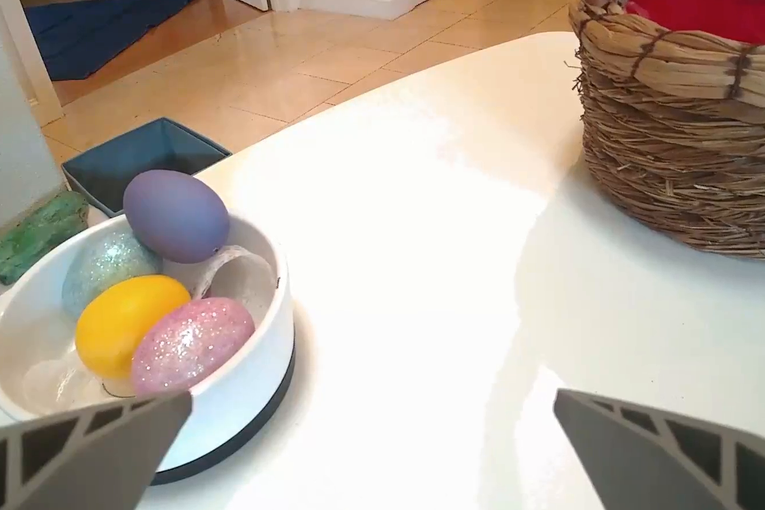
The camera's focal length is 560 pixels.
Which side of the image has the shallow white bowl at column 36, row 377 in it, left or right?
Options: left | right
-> left
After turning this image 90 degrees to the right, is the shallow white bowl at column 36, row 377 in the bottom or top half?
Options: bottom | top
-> top
